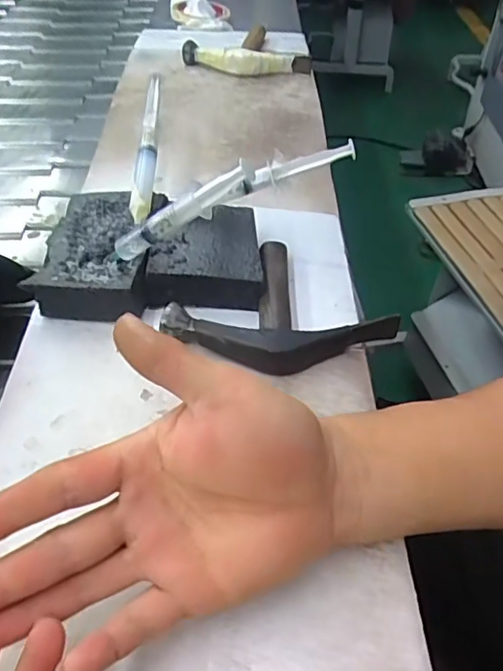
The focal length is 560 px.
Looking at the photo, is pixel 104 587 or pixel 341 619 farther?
pixel 341 619

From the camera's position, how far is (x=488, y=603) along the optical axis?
47.7 centimetres

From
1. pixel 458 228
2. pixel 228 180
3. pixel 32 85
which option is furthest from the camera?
pixel 458 228

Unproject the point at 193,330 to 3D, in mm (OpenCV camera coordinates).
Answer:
(-40, -3, 392)

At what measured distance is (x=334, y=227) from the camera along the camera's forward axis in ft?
1.698

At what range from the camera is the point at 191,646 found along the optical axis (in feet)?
0.892

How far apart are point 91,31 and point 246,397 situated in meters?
0.994

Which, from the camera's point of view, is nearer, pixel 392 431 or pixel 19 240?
pixel 392 431

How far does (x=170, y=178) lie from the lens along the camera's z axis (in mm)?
555

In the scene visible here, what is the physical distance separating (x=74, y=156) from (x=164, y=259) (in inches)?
14.51

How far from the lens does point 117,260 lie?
422 millimetres

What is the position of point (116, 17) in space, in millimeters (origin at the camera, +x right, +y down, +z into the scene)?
(-253, -600, 1068)

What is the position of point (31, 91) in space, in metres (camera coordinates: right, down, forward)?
(-0.326, -0.363, 0.843)

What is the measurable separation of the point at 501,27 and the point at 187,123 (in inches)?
58.86

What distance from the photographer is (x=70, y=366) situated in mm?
393

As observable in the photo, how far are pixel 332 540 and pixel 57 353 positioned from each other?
0.772ft

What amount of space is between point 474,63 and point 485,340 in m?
1.732

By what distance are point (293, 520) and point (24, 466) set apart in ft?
0.568

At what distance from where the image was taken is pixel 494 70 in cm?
169.5

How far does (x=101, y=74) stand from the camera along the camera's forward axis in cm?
88.1

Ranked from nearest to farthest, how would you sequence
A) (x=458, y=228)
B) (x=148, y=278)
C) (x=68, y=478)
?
(x=68, y=478) < (x=148, y=278) < (x=458, y=228)

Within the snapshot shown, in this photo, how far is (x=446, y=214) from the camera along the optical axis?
0.988m

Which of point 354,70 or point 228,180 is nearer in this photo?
point 228,180
